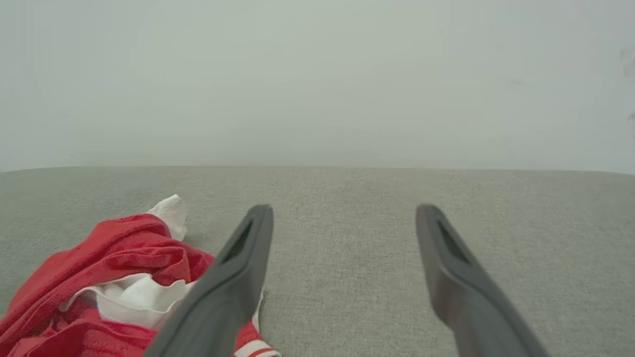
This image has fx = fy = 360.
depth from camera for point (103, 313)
roughly 0.206 metres

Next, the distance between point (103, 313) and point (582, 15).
roughly 0.668 metres

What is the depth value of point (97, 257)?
roughly 0.228 metres

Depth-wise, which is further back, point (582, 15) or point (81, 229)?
point (582, 15)

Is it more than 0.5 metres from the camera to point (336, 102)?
yes

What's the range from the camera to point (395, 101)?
roughly 0.620 metres

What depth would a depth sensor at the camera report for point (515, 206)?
roughly 0.376 metres

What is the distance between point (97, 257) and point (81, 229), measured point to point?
roughly 0.226 metres

